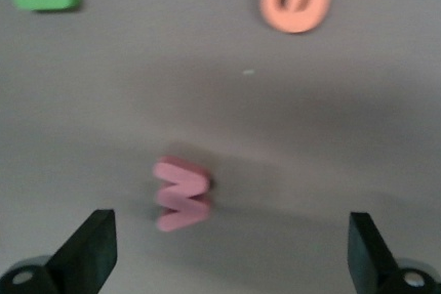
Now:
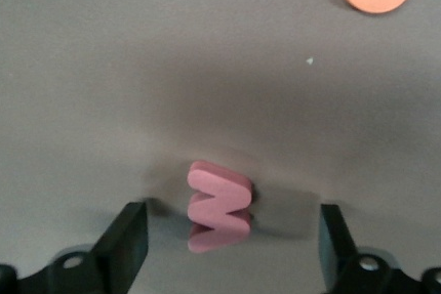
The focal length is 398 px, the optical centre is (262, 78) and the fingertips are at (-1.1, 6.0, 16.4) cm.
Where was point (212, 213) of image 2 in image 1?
[176, 198]
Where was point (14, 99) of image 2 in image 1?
[15, 111]
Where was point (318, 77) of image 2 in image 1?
[255, 84]
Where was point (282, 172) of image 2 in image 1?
[234, 162]
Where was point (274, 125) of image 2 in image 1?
[223, 124]
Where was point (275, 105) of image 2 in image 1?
[222, 108]
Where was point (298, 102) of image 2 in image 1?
[241, 105]
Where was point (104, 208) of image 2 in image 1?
[91, 195]
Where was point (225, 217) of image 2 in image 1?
[187, 201]
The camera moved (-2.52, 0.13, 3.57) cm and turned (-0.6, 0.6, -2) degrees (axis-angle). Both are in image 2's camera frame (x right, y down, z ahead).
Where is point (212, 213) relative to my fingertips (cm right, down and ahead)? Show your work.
In image 1: (176, 198)
Lens distortion: small
Without the rotation = (176, 198) rotated by (0.6, -0.6, 2) degrees = (168, 191)
Parallax in x = 168 - 212 = -44 px
Pixels from centre = 168 - 262 = -94 px
Depth = (focal length * move right - pixels from centre * move ahead) / parallax = (398 * (-2.52) - (-94) * 3.57) / (-44) = (-1002.96 - (-335.58)) / (-44) = -667.38 / (-44) = 15.2 cm
Right of the camera = (x - centre x) * depth / focal length = (212 - 262) * 15.2 / 398 = -1.9 cm
Down from the camera = (y - centre y) * depth / focal length = (213 - 78) * 15.2 / 398 = 5.2 cm
From the fingertips = (right, down, depth) - fingertips = (-1.9, 5.2, 15.2) - (-1.1, 6.0, 16.4) = (-0.8, -0.8, -1.2) cm
Is that point where the fingertips would close? yes
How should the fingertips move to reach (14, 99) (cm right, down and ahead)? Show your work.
In image 1: (15, 111)
Lens distortion: small
Without the rotation = (15, 111) rotated by (0.6, -0.6, 2) degrees = (8, 98)
Parallax in x = 8 - 14 = -6 px, too small to triangulate
Depth by eye ~ 14.5 cm
Right of the camera = (x - centre x) * depth / focal length = (14 - 262) * 14.5 / 398 = -9.0 cm
Down from the camera = (y - centre y) * depth / focal length = (99 - 78) * 14.5 / 398 = 0.8 cm
From the fingertips = (right, down, depth) - fingertips = (-9.0, 0.8, 14.5) - (-1.1, 6.0, 16.4) = (-7.9, -5.2, -1.9) cm
Is that point where the fingertips would close? no
